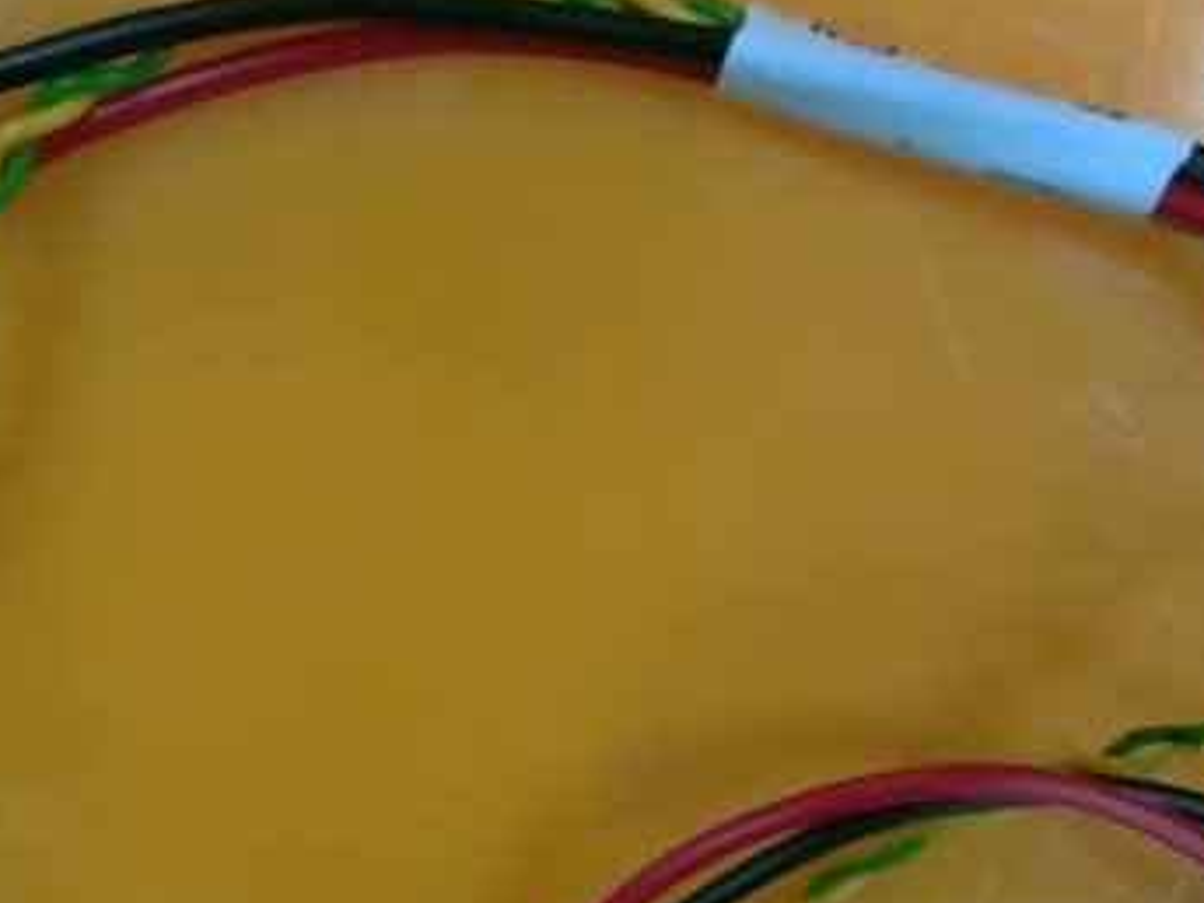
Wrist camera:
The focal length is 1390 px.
In camera coordinates, the white tag at (782, 68) has a depth of 2.7 inches.
At its longest, the white tag at (782, 68) measures roughly 0.9 inches.
